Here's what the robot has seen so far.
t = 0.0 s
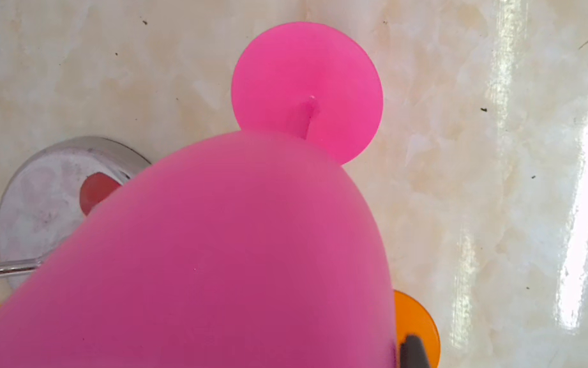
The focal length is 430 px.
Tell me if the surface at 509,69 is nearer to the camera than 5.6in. no
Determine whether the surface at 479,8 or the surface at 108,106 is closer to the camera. the surface at 479,8
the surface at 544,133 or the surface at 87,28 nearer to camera the surface at 544,133
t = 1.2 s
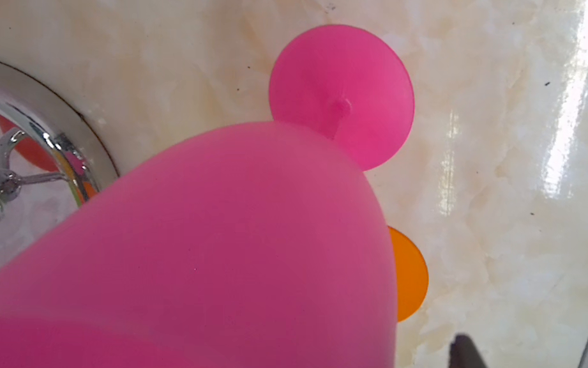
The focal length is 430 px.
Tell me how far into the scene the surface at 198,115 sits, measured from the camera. 9.7in
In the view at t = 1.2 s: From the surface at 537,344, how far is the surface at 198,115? 9.4in
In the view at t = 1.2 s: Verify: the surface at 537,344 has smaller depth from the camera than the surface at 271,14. no
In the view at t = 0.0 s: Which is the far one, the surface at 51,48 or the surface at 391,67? the surface at 51,48
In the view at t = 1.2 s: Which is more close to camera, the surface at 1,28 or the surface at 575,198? the surface at 575,198
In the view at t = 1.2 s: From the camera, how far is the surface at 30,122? 10.3in
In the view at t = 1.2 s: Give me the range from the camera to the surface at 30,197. 11.2in
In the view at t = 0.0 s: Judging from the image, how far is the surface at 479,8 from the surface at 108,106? 10.6in
